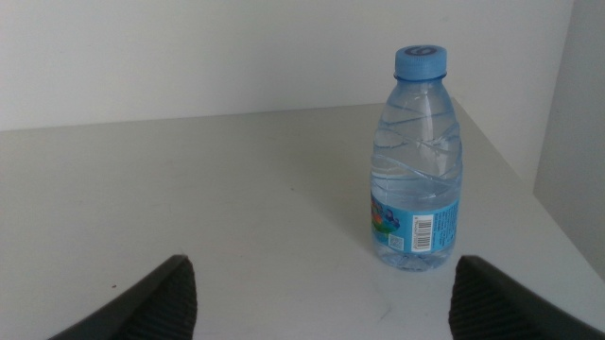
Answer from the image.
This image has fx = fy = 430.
[request] So how far away from us is pixel (293, 139) in this picture? Report lengths in centimeters. Use a full sentence.
[reply] Pixel (293, 139) appears at a camera distance of 55.9cm.
[request] How far away does pixel (45, 13) sit from the point where this was shot? Report lengths in centimeters. Use a full sentence.
[reply] The depth at pixel (45, 13) is 56.0cm.
[request] Depth estimate for pixel (225, 102), please. Report lengths in centimeters. Use a full sentence.
[reply] The depth of pixel (225, 102) is 62.9cm.
